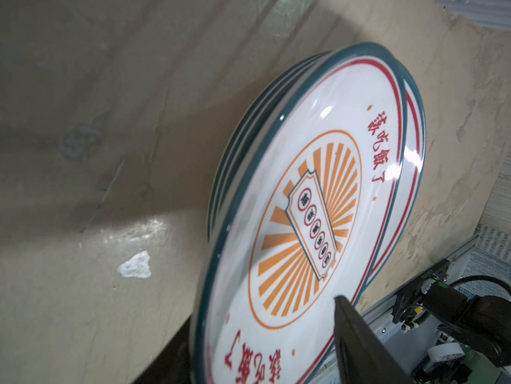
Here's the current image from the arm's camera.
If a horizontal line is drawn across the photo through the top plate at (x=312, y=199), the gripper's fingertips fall below it.
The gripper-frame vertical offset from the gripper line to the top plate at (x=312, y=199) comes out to 2.4cm up.
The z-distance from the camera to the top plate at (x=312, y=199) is 12.8cm.
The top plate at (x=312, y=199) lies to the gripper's right.
